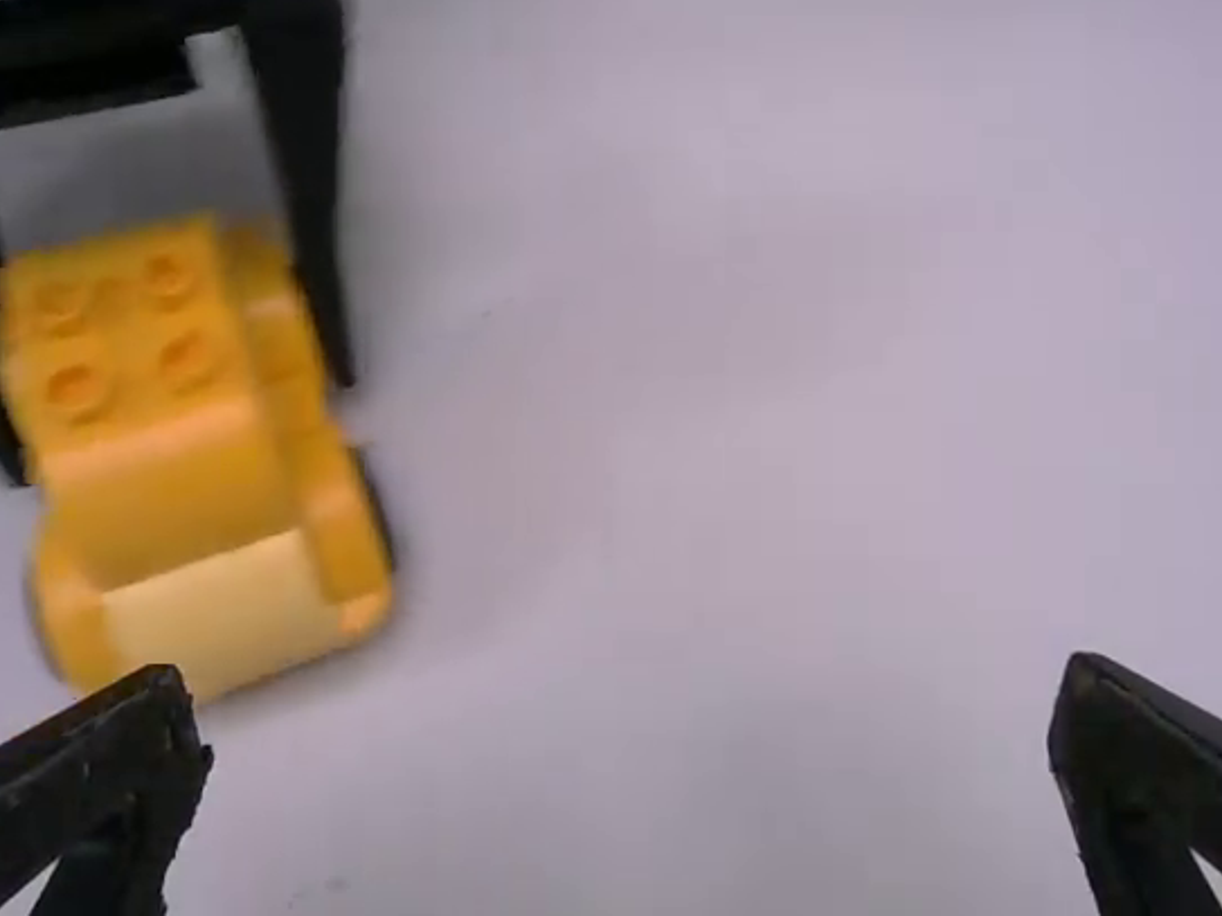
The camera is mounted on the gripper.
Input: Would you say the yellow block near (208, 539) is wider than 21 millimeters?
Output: yes
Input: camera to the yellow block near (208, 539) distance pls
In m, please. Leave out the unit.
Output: 0.146
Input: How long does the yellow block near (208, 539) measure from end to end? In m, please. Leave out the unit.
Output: 0.083
